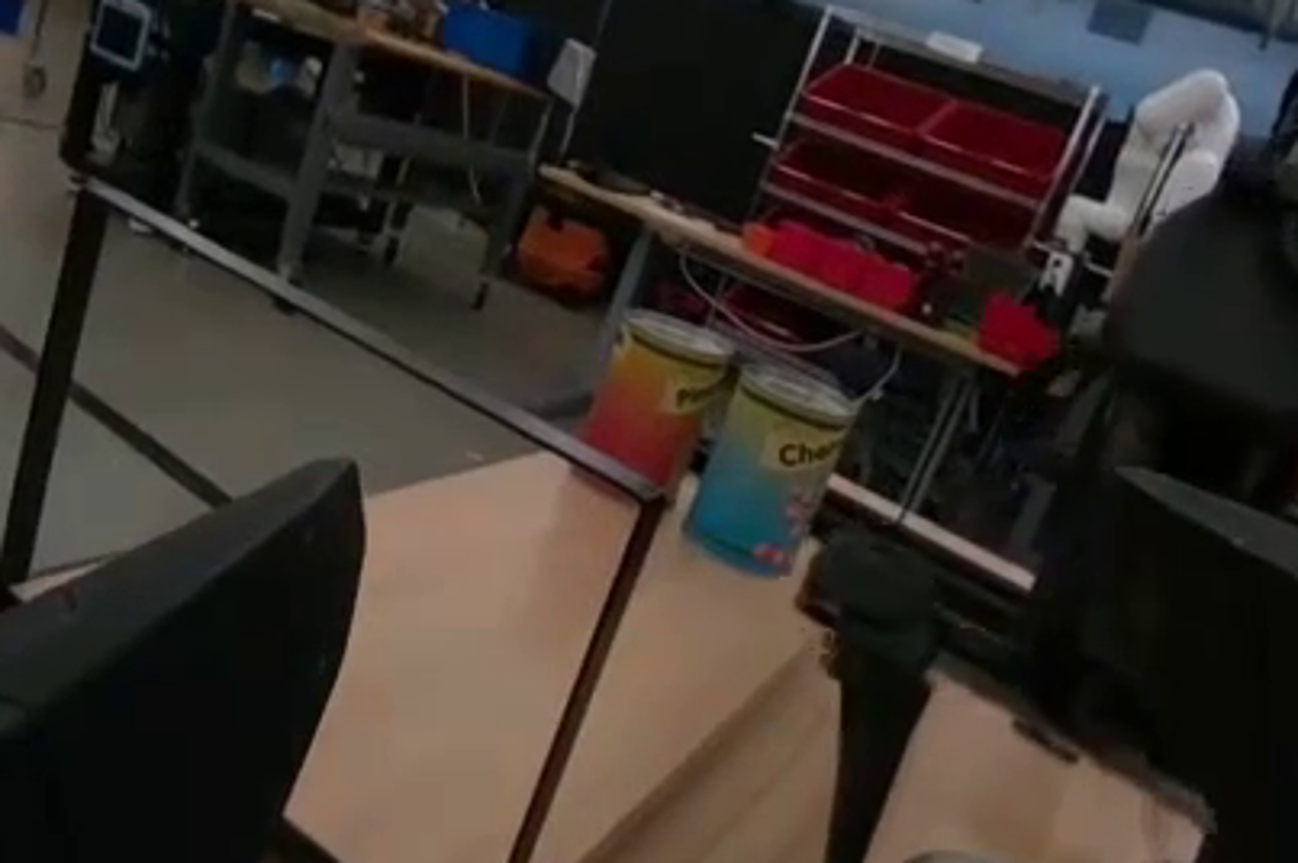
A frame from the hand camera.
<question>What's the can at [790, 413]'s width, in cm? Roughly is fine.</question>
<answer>About 6cm.</answer>
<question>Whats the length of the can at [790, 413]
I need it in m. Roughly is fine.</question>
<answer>About 0.11m.</answer>
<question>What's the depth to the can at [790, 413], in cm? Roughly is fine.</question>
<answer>About 56cm.</answer>
